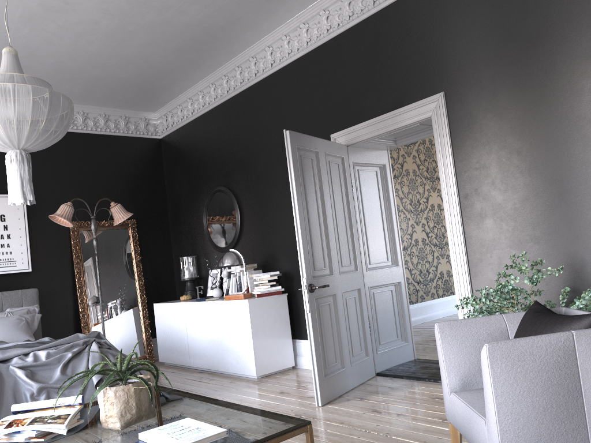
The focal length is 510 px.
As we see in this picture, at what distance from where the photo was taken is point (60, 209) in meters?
6.59

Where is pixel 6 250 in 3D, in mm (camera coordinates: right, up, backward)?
(-3800, -249, -6732)

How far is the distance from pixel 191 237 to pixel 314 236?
12.1 feet

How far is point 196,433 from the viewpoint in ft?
6.32

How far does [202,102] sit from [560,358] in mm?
6212

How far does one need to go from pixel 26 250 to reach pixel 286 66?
424cm

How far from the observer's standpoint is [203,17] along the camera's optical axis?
213 inches

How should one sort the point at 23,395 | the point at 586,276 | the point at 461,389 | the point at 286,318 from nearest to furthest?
the point at 461,389, the point at 586,276, the point at 23,395, the point at 286,318

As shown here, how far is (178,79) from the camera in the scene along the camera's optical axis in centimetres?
702

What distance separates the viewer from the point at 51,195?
23.7 feet

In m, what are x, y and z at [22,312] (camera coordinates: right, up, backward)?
(-3.48, -1.04, -6.53)

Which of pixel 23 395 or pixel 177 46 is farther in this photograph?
pixel 177 46

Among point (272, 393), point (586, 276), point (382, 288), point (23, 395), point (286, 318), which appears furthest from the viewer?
point (286, 318)

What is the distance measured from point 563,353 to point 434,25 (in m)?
3.30

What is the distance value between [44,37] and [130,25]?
934 mm

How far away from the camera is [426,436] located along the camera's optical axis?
3.33 metres

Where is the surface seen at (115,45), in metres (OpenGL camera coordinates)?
(-2.04, 2.11, -5.81)

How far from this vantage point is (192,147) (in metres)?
7.67

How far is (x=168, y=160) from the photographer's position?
8266 millimetres

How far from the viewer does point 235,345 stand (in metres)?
5.86

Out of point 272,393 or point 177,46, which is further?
point 177,46

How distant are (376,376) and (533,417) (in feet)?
10.4

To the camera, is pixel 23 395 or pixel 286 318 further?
pixel 286 318
